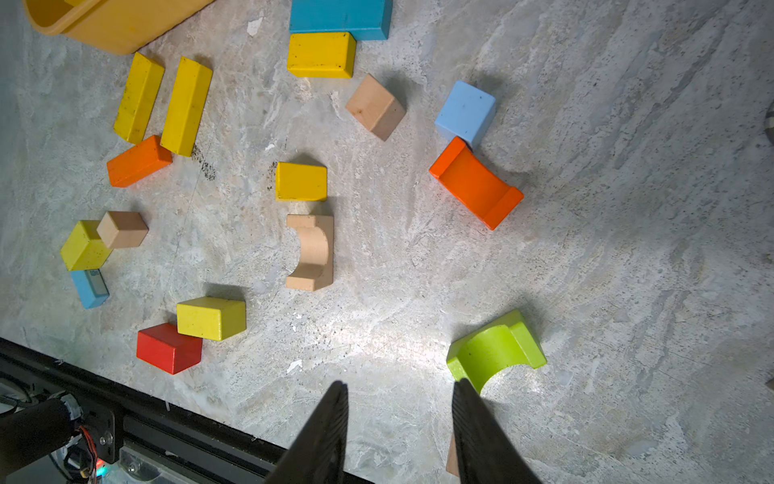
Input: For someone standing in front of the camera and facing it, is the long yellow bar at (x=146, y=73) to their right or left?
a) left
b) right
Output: b) right
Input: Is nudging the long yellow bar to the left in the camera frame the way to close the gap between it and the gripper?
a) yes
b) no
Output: b) no
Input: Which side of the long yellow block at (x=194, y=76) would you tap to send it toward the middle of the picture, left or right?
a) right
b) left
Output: b) left
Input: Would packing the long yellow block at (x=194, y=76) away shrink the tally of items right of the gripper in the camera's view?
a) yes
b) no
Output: b) no
